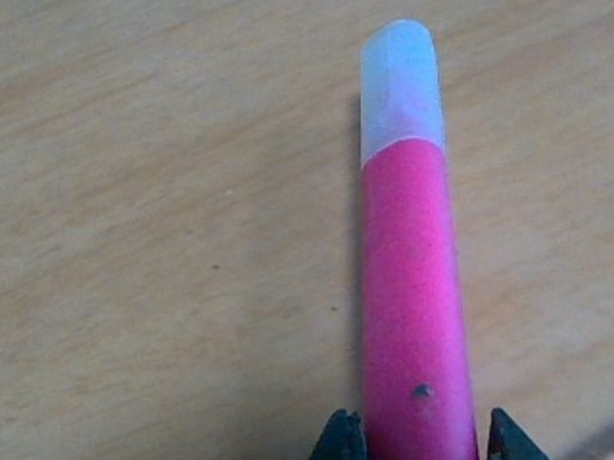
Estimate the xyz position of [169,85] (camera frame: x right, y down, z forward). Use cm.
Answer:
(-3.2, -3.4, 18.4)

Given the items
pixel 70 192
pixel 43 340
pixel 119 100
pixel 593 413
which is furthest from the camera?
pixel 119 100

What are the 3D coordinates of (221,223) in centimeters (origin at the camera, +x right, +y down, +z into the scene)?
(-1.7, -0.1, 15.2)

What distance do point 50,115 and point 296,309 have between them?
8.5cm

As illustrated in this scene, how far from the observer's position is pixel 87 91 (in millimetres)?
187

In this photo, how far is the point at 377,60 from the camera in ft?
0.50

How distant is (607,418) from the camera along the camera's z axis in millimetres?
113

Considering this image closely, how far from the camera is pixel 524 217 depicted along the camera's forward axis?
0.467 feet

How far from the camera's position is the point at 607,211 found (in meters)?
0.14

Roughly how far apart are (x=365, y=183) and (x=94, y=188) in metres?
0.06

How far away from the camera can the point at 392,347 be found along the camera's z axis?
0.328 feet

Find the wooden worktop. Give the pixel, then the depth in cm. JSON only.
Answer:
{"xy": [12, 211], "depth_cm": 16.1}

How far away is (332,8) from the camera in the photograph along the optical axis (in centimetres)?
19.9

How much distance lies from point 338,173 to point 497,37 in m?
0.06

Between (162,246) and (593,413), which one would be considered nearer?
(593,413)

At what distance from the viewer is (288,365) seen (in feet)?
0.42

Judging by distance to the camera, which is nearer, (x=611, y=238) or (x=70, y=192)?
(x=611, y=238)

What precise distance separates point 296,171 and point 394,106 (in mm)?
30

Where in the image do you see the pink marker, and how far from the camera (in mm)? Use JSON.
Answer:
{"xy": [407, 401], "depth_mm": 93}
